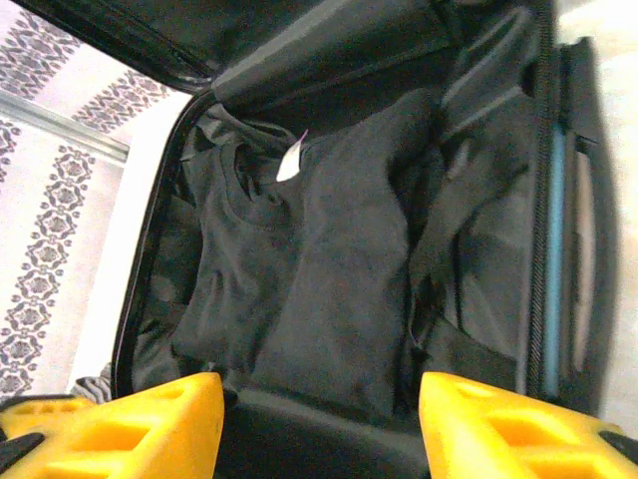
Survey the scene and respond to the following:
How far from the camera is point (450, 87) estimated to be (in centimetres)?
27.4

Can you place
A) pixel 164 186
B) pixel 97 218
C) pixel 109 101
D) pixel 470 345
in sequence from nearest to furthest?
pixel 470 345, pixel 164 186, pixel 109 101, pixel 97 218

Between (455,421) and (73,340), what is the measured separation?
2.901 ft

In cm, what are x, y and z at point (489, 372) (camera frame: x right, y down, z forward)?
(8.8, 6.6, 20.1)

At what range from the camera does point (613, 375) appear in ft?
0.700

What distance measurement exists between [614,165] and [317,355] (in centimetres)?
22.2

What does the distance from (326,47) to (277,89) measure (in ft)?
0.238

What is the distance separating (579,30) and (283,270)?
28.3cm

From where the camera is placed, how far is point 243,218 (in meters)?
0.364

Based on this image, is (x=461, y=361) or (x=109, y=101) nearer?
(x=461, y=361)

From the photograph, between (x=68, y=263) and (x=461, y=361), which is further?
(x=68, y=263)

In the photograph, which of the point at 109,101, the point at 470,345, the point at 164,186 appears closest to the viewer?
the point at 470,345

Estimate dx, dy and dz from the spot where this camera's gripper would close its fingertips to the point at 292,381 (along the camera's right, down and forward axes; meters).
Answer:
(-0.020, 0.065, 0.193)

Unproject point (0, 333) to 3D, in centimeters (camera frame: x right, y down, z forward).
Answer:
(-56.8, 16.0, 69.2)

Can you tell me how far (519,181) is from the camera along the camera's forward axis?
8.44 inches

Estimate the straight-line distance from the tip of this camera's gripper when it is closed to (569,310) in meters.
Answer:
0.122

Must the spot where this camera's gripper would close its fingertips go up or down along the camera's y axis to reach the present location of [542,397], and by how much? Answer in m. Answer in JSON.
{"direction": "down", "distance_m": 0.023}

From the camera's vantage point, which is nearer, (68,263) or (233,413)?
(233,413)

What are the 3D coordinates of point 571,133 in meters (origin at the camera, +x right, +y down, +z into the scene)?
(0.113, -0.049, 0.174)

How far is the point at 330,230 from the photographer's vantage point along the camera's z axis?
28.4 centimetres

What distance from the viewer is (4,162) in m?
0.706

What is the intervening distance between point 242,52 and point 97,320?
1.835 ft

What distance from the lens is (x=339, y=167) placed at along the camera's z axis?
0.917 feet

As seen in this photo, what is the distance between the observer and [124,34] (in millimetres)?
361

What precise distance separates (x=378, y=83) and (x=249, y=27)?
11.9 centimetres

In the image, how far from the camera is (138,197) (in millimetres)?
701

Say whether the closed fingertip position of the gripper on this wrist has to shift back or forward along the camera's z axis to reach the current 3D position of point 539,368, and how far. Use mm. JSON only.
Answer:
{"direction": "forward", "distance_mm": 57}
